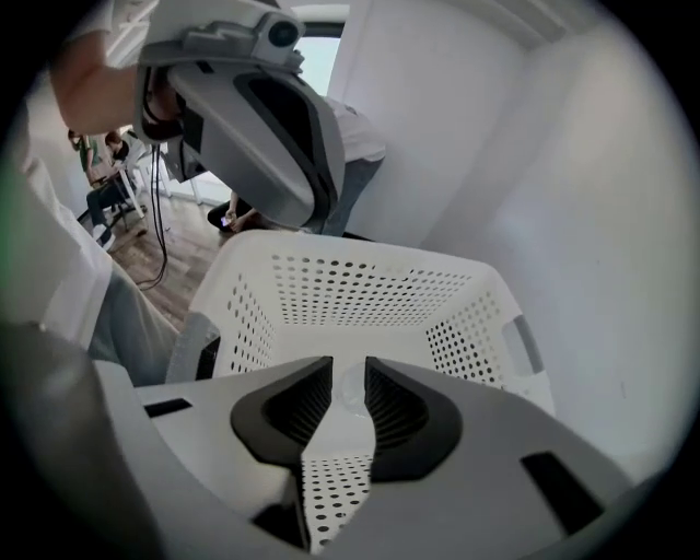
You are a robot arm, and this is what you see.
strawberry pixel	Not in the image.
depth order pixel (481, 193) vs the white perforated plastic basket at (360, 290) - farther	Pixel (481, 193).
